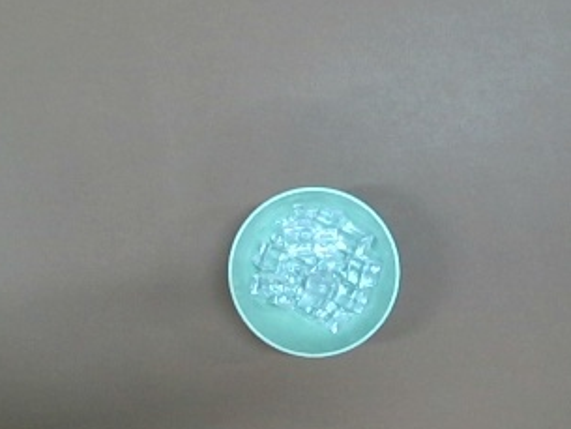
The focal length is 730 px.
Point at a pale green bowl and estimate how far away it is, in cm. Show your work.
Position in the image: (289, 332)
Endpoints: (229, 272), (399, 272)
Size in pixels = 399 - 229 = 170 px
True size: about 13.6 cm
Depth = focal length * true size / size in pixels = 730 * 13.6 / 170 = 58.4 cm
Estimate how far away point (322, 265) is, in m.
0.591
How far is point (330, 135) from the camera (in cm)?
60.4
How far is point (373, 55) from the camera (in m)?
0.595
